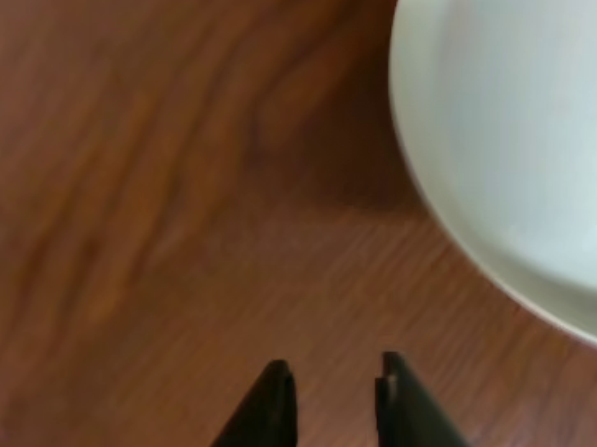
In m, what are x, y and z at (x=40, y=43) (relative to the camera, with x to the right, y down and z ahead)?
(-0.122, -0.086, 0.254)

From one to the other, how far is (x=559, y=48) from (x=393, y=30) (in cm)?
6.0

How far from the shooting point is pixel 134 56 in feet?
0.79

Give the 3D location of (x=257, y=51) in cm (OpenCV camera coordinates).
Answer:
(-1.7, -7.2, 22.2)

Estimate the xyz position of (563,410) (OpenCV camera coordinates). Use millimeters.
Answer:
(90, 63, 178)

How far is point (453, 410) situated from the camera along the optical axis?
18.8 centimetres

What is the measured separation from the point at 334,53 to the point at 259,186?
6.2cm

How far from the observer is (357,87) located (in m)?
0.21

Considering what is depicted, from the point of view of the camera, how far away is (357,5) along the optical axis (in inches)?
8.31

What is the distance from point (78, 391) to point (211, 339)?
65 millimetres

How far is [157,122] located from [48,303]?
9.3cm

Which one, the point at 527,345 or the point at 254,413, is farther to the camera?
the point at 527,345

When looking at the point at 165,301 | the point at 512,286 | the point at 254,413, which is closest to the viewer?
the point at 254,413

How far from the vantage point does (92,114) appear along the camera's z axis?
0.24 meters

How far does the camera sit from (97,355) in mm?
231

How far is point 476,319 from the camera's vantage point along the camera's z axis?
18.8cm

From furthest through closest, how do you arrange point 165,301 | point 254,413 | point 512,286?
point 165,301 > point 512,286 > point 254,413

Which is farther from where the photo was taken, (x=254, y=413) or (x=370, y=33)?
(x=370, y=33)

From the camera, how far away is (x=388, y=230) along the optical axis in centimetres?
20.0

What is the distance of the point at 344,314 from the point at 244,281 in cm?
4.2

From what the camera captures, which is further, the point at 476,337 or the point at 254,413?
the point at 476,337

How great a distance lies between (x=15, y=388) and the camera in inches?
9.48

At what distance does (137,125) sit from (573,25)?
0.588 feet
